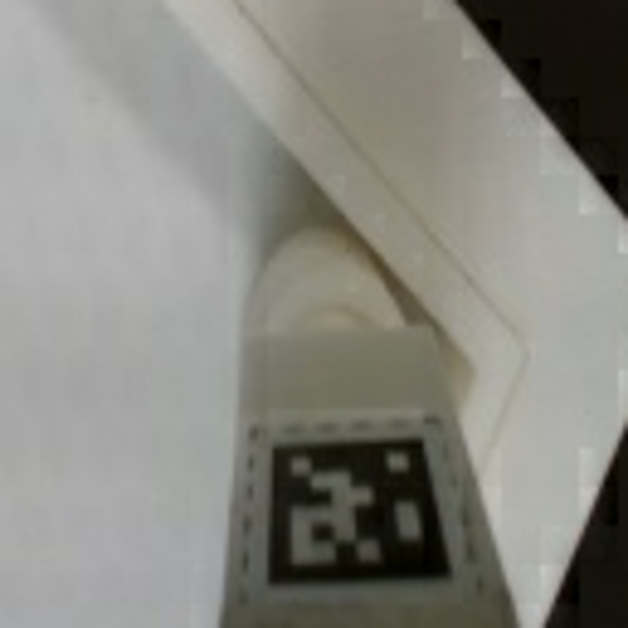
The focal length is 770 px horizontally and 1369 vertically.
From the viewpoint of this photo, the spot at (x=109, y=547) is 17 centimeters away.
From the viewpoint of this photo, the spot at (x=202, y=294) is 16 centimeters away.
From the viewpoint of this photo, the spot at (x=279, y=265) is 15 centimeters away.
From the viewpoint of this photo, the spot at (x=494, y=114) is 14 centimeters away.
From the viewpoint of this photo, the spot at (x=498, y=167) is 14 centimeters away.
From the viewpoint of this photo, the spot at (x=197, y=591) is 17 centimeters away.
